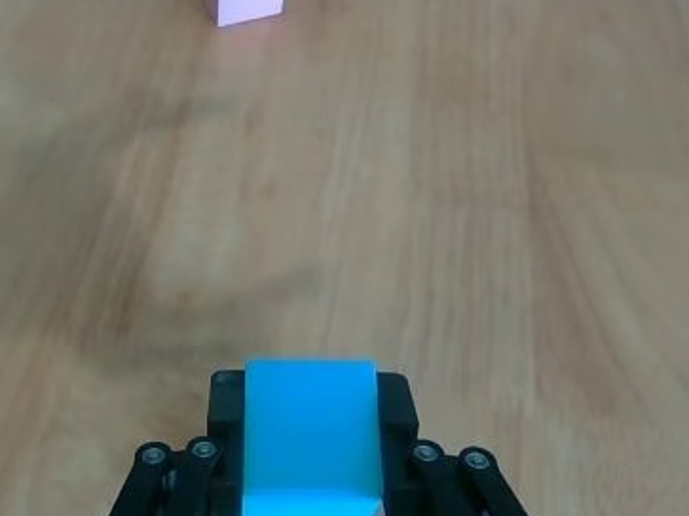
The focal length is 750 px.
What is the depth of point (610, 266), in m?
0.268
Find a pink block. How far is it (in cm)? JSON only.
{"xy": [232, 4], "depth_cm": 31.3}
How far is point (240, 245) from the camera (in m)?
0.260
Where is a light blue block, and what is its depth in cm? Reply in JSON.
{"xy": [314, 467], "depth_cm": 15.2}
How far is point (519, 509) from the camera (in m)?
0.131
